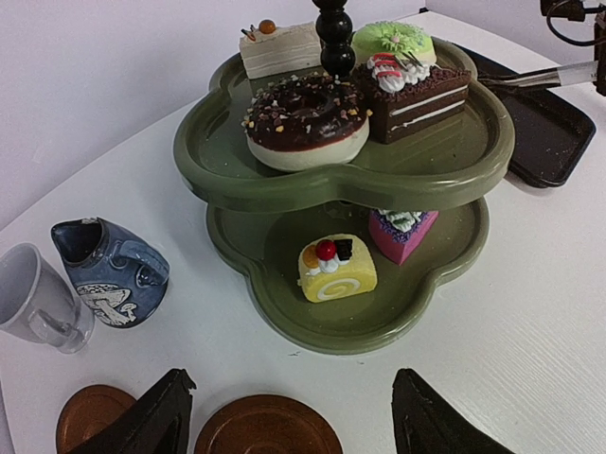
Q: If a crop mistakenly cut the pink cake out of the photo, which half was removed, right or left? Format: JSON
A: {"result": "right"}
Q: If you pull the pink cake toward the centre of the photo, on which side of it are you, right or left? Format: JSON
A: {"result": "left"}
